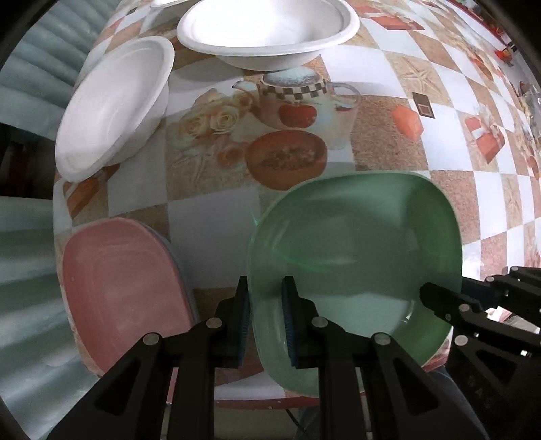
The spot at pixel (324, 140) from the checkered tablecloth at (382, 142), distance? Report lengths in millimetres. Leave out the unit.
39
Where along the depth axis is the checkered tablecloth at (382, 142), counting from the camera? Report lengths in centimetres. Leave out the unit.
11.1
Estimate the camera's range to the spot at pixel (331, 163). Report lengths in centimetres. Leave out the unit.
11.4
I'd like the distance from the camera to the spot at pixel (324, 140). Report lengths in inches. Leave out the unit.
4.5
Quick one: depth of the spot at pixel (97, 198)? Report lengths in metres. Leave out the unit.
0.125
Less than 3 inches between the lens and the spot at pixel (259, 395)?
no
